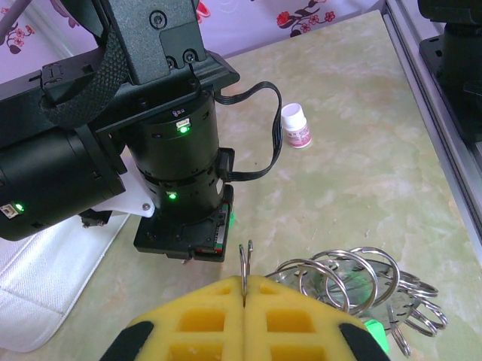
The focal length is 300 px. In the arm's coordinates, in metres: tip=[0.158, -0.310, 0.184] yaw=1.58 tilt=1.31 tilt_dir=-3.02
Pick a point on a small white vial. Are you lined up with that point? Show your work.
Small white vial: at (295, 124)
Spot straight below the gripper: below the picture
Offset right in the picture: about 0.009 m
Offset up in the picture: about 0.246 m
Picture right, in the arm's axes = (cos(yaw), sin(yaw)) = (cos(1.58), sin(1.58)) = (-0.009, 1.000)
Picture up, in the arm's axes = (-sin(yaw), cos(yaw)) = (-1.000, -0.009)
Move = offset right * picture right + offset up * picture up = 0.009 * (-0.009, 1.000) + 0.246 * (-1.000, -0.009) = (-0.246, 0.007) m
Target = tip + move = (0.158, -0.310) + (-0.246, 0.007) = (-0.088, -0.303) m
Length of the move = sqrt((-0.246)^2 + 0.007^2) = 0.246 m
Lined up (within 0.02 m)? 0.246 >= 0.02, so no
